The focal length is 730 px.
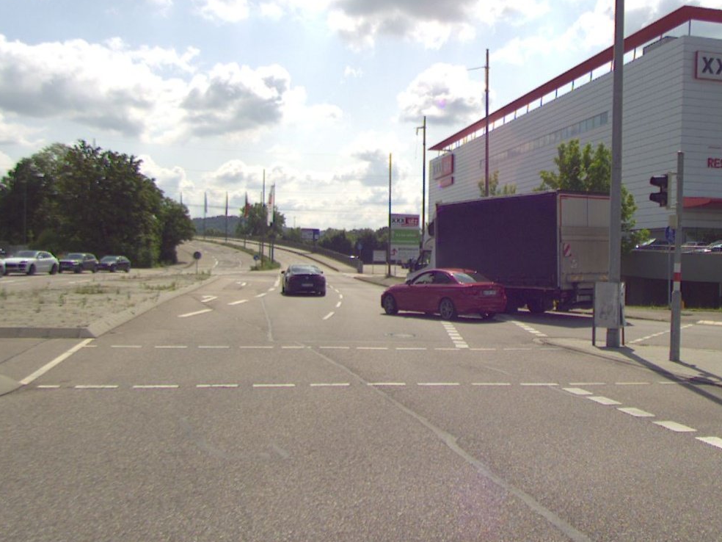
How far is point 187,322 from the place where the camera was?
17901 mm

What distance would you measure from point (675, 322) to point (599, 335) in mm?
5614

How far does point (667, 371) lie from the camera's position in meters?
10.8

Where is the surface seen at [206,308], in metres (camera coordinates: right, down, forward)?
(-4.75, 1.11, 23.34)

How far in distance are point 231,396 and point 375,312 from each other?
1483 centimetres

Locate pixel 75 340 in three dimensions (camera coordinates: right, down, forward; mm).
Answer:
(-5097, 1197, 13698)

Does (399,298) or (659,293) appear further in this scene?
(659,293)

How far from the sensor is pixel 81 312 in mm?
18084

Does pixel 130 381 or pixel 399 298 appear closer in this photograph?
pixel 130 381

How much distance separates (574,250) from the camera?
20584mm

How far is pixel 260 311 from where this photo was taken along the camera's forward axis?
22.2 metres

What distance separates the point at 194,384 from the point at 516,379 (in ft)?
13.9

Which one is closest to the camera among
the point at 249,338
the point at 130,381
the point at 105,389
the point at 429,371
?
the point at 105,389

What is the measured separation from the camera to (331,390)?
8.75 meters

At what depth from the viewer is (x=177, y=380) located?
9427mm

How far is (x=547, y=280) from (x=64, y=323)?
42.9 feet

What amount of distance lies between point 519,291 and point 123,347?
14.3 m

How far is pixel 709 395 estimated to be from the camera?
872 cm

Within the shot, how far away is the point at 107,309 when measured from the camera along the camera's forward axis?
19.1 m

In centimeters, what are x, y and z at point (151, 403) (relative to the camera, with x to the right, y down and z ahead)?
(-221, 136, 804)

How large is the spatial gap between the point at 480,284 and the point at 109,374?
11.9 metres

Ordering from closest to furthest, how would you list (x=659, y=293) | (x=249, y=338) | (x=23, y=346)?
1. (x=23, y=346)
2. (x=249, y=338)
3. (x=659, y=293)

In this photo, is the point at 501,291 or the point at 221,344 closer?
the point at 221,344
